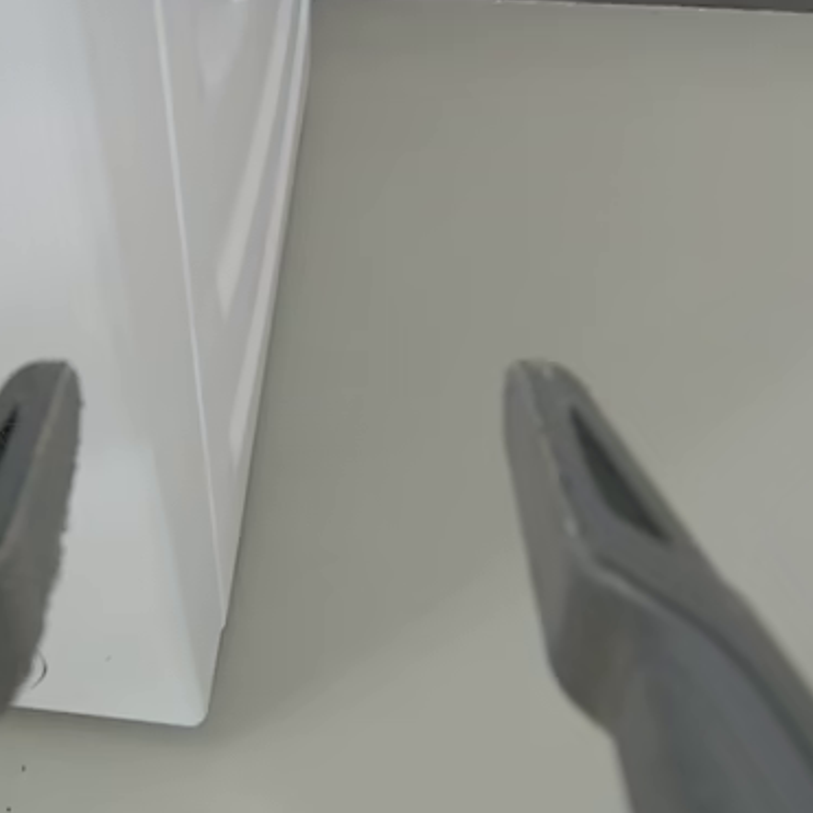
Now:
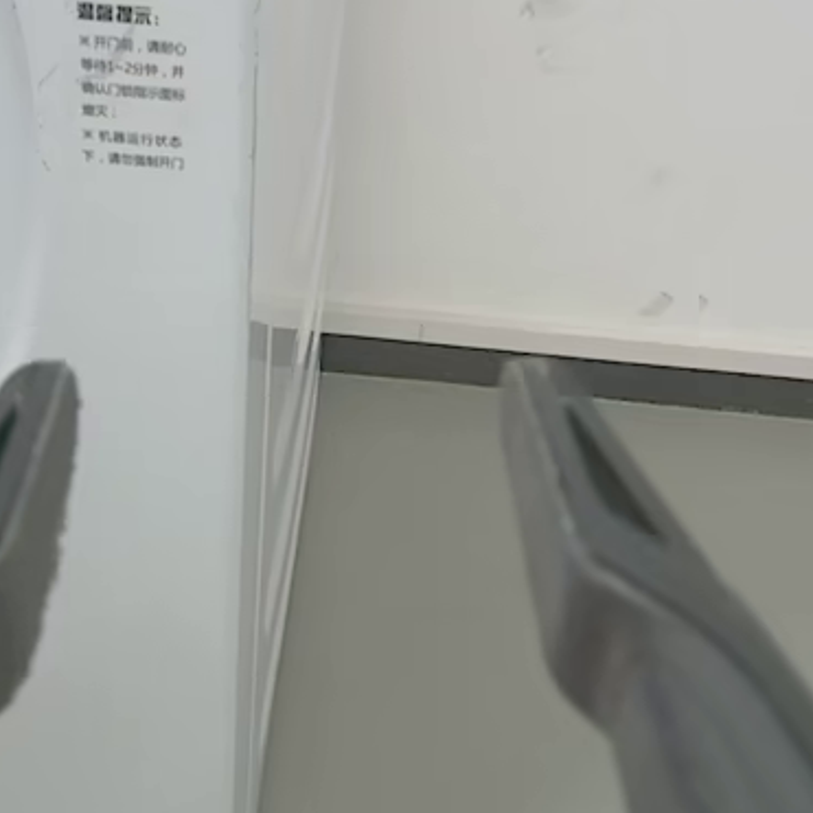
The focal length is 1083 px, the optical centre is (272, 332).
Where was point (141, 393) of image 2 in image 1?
out of view
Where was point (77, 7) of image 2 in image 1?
out of view
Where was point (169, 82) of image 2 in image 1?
out of view
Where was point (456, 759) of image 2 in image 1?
[488, 455]
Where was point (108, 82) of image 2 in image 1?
out of view
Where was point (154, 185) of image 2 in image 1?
out of view
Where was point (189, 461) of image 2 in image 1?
out of view
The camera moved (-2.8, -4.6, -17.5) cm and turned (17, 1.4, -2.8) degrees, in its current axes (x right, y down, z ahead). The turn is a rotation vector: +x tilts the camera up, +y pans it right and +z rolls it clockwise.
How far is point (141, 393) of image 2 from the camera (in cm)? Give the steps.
Match in image 1: out of view, so can't triangulate
Estimated depth ≈ 35.4 cm
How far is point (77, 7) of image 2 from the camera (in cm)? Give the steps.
Match in image 1: out of view, so can't triangulate
Estimated depth ≈ 28.8 cm
